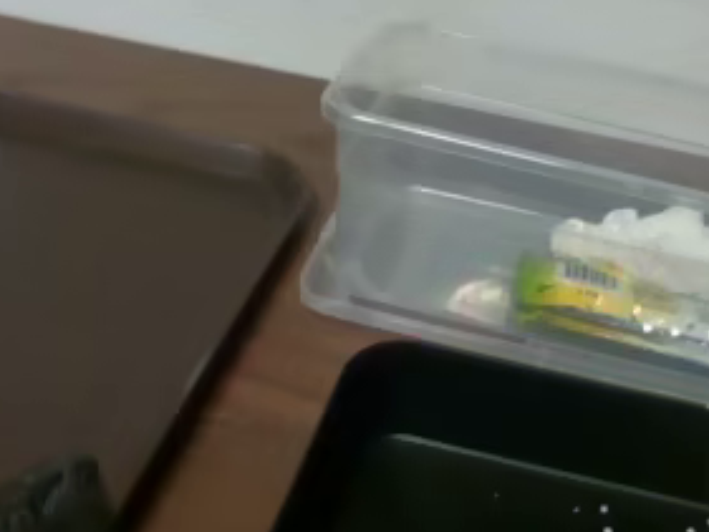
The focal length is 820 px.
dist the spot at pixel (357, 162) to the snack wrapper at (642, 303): 5.9 inches
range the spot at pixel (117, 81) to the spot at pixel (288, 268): 9.4 inches
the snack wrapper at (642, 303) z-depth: 14.8 inches
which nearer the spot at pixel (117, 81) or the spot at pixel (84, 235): the spot at pixel (84, 235)
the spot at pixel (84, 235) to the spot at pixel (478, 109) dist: 8.0 inches
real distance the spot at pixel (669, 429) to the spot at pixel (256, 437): 6.2 inches
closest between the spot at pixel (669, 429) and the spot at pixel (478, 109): the spot at pixel (669, 429)
